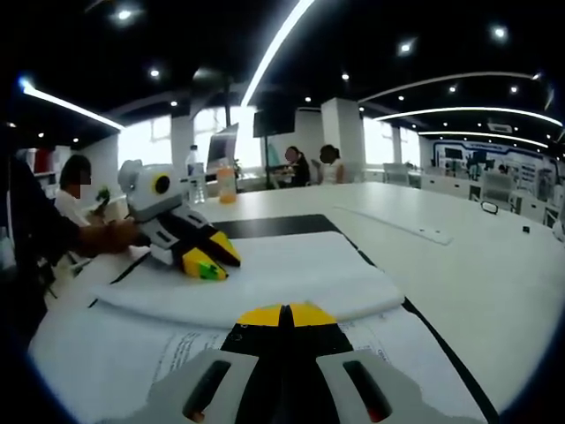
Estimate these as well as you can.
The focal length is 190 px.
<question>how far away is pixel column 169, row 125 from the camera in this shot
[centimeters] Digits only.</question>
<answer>343.4</answer>
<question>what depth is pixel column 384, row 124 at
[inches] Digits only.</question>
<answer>184.7</answer>
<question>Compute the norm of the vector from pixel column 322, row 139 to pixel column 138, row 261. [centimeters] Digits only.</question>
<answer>496.1</answer>
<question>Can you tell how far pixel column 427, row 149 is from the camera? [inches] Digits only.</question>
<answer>199.1</answer>
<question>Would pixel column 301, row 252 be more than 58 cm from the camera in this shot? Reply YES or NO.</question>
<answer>NO.</answer>
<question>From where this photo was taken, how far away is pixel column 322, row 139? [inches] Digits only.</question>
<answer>178.6</answer>
